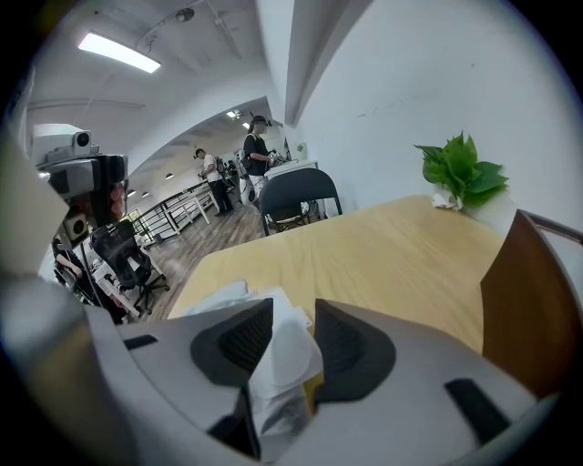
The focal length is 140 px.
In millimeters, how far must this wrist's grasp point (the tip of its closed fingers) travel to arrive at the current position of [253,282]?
118

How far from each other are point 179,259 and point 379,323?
2751mm

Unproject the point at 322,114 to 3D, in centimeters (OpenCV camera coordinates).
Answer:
(20.2, -86.2, 80.1)

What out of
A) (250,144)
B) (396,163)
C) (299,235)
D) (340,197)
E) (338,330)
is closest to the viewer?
(338,330)

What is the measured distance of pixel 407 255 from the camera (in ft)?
0.54

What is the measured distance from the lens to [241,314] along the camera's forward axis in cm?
6.5

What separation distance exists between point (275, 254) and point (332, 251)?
0.10m

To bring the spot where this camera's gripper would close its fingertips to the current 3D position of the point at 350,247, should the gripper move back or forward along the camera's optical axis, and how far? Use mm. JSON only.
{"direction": "forward", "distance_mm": 110}

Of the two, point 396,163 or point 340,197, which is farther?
point 340,197

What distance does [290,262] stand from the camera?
0.739 ft

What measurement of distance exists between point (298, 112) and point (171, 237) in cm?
425.1

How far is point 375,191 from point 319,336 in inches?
24.52

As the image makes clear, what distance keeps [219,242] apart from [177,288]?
93.4 cm

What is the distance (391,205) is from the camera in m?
0.29

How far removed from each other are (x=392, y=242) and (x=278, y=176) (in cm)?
71.2

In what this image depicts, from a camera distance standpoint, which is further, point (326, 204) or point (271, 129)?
point (271, 129)

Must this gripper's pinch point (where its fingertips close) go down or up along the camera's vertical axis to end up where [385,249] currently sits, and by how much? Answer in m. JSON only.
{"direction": "up", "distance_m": 0.028}

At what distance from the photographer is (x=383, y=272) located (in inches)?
6.16

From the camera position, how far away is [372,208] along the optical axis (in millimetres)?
301

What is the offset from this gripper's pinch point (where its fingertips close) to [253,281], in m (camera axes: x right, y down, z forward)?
(-0.059, 0.024, 0.102)

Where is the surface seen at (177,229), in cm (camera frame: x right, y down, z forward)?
(-306.4, -9.2, 294.7)

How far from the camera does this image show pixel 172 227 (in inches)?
114.56

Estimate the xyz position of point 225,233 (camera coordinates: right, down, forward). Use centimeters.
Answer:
(-124.5, 0.2, 231.6)

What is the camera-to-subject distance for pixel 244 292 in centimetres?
14.9

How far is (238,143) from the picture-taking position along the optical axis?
12.730 feet

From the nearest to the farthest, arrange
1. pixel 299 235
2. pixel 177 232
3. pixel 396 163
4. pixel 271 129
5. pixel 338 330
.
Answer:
pixel 338 330 → pixel 299 235 → pixel 396 163 → pixel 177 232 → pixel 271 129

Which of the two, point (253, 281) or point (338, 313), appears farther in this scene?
point (253, 281)
